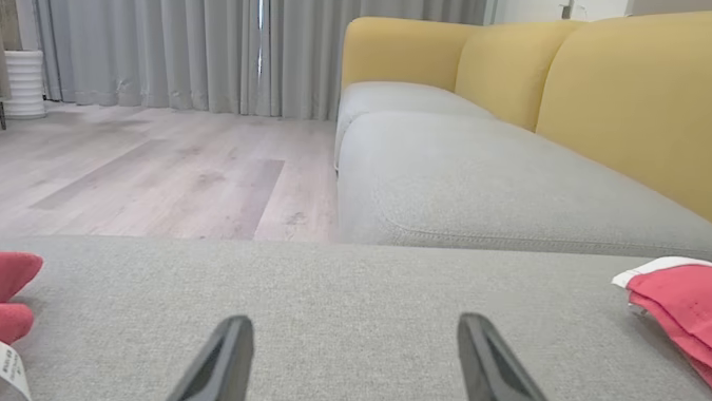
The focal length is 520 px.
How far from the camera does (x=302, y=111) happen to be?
12.442 ft

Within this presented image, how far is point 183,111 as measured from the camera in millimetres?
3620

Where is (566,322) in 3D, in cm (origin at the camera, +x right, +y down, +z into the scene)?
(14.9, 8.6, 35.6)

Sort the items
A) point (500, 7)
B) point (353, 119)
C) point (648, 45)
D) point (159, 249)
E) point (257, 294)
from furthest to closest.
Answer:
point (500, 7), point (353, 119), point (648, 45), point (159, 249), point (257, 294)

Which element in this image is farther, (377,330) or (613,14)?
(613,14)

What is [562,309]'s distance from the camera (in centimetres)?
37.5

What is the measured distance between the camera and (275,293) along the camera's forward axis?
1.225 feet

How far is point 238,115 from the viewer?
142.88 inches

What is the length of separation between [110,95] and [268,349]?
153.30 inches

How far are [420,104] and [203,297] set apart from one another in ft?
5.240

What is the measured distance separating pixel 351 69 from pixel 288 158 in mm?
723

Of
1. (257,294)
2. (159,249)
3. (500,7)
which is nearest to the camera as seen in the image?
(257,294)

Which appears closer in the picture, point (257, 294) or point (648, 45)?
point (257, 294)

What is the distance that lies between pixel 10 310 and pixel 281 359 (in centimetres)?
15.2

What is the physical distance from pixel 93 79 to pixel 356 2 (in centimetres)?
185.8

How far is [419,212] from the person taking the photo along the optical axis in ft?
2.404

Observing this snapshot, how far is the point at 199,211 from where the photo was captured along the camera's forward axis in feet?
5.568

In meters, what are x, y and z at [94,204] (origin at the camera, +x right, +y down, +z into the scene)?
(-0.860, 0.013, 1.703)

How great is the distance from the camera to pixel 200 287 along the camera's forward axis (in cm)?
38.0

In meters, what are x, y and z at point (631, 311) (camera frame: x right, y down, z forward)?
(0.208, 0.083, 0.379)

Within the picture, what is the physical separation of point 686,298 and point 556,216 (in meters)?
0.421

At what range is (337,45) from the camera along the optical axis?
3.693m

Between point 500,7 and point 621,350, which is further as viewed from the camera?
point 500,7
